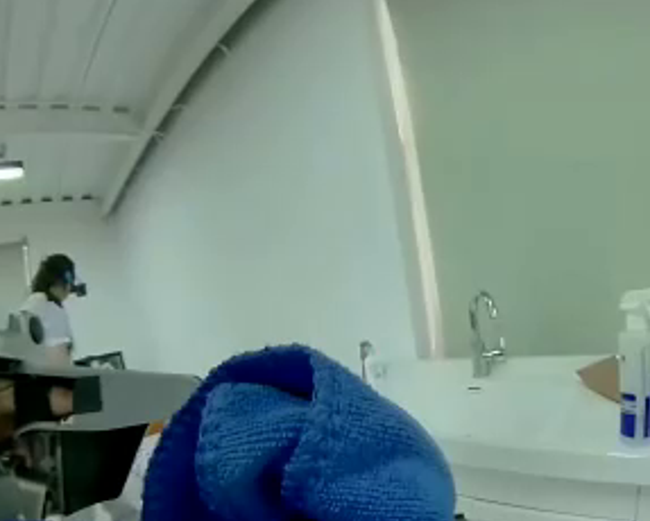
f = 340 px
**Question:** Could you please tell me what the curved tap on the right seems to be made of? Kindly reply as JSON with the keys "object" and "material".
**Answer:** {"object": "tap", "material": "metal"}

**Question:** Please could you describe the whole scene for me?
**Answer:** A bunched-up blue cloth fills the lower middle of the view, in front of a white washbasin with a curved tap and a white pump bottle. On the left, a person with dark hair and a white top stands in the background wearing something dark over their face. The room has pale walls and a sloping white ceiling with a light.

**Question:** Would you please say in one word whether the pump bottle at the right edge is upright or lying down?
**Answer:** Upright

**Question:** Which has the lower depth value, pixel x=372, y=354 or pixel x=302, y=75?
**Answer:** pixel x=372, y=354

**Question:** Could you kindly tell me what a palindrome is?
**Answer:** A palindrome is a word or phrase that reads the same forwards and backwards, such as "level".

**Question:** Need the farther of pixel x=234, y=282 and the blue cloth at x=313, y=465 from the camera.
**Answer:** pixel x=234, y=282

